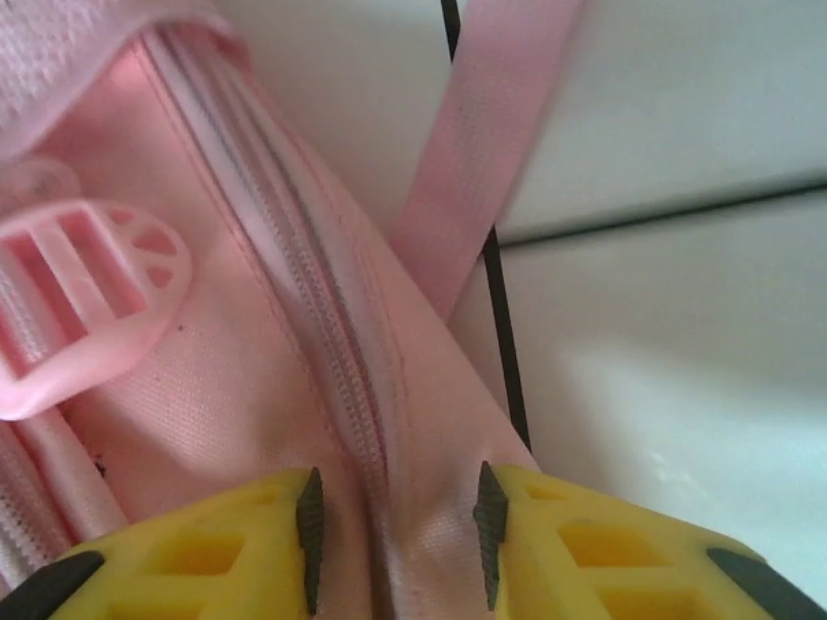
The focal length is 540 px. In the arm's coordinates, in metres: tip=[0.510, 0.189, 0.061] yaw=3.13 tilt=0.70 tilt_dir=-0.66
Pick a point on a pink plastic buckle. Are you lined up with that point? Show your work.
Pink plastic buckle: pixel (62, 305)
Going straight down, the gripper lands at: (425, 480)
Error right in the picture ~ -0.049 m
Error up in the picture ~ 0.034 m
Picture right, in the arm's axes = (cos(yaw), sin(yaw)) = (cos(3.13), sin(3.13)) = (-1.000, 0.012)
Picture up, in the arm's axes = (-sin(yaw), cos(yaw)) = (-0.012, -1.000)
Move = error right * picture right + error up * picture up = -0.049 * (-1.000, 0.012) + 0.034 * (-0.012, -1.000) = (0.049, -0.035) m
New position = tip + move = (0.510, 0.189) + (0.049, -0.035) = (0.559, 0.154) m
Length of the move = sqrt(0.049**2 + (-0.035)**2) = 0.060 m
Lined up (within 0.02 m)? 0.060 >= 0.02, so no
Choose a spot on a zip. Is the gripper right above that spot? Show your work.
Zip: pixel (319, 360)
Going straight down, the gripper lands at: (425, 480)
Error right in the picture ~ -0.018 m
Error up in the picture ~ 0.022 m
Picture right, in the arm's axes = (cos(yaw), sin(yaw)) = (cos(3.13), sin(3.13)) = (-1.000, 0.012)
Picture up, in the arm's axes = (-sin(yaw), cos(yaw)) = (-0.012, -1.000)
Move = error right * picture right + error up * picture up = -0.018 * (-1.000, 0.012) + 0.022 * (-0.012, -1.000) = (0.018, -0.022) m
New position = tip + move = (0.510, 0.189) + (0.018, -0.022) = (0.528, 0.167) m
Length of the move = sqrt(0.018**2 + (-0.022)**2) = 0.028 m
Lined up (within 0.02 m)? 0.028 >= 0.02, so no
